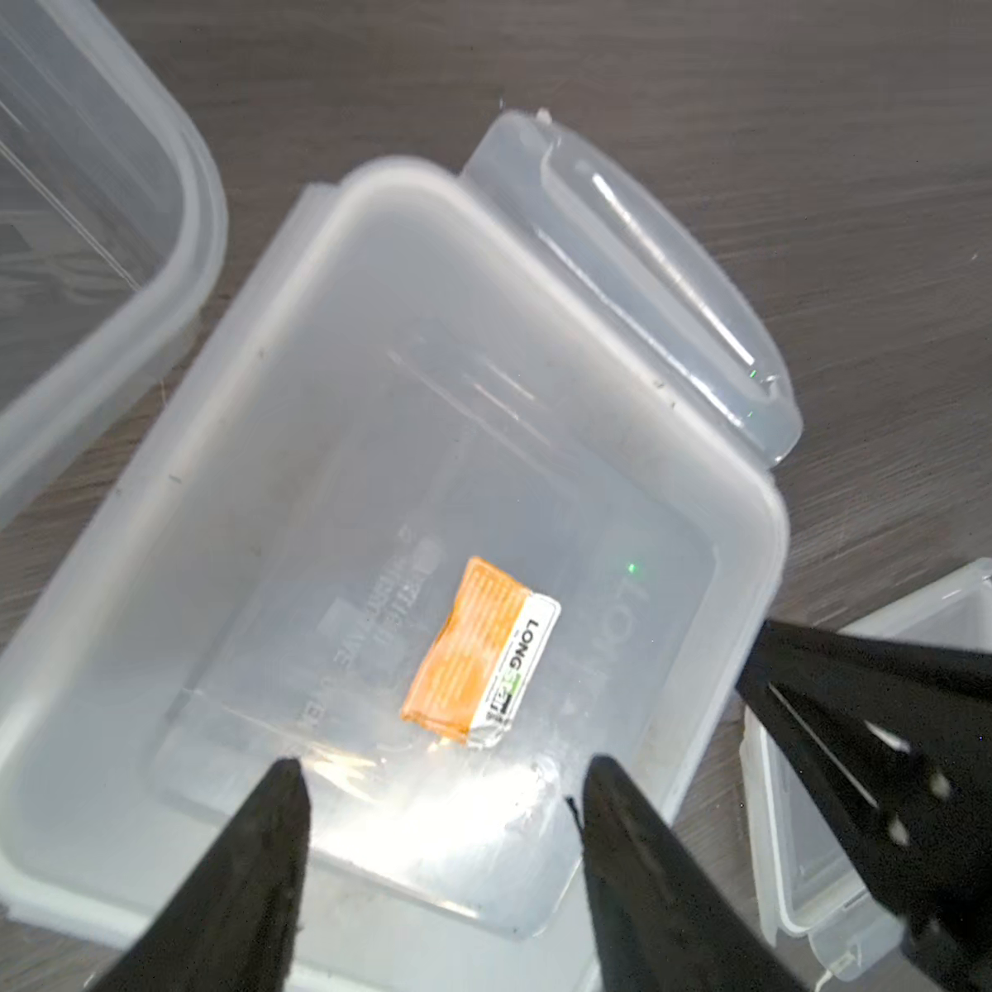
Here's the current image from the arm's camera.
> Roughly how long would you say the orange sticker is?
(A) 2.5 cm (B) 4.4 cm (C) 7.8 cm
B
> Checking: how far is the orange sticker from my camera right now?
(A) 23.0 cm (B) 6.7 cm (C) 10.1 cm (D) 15.2 cm
D
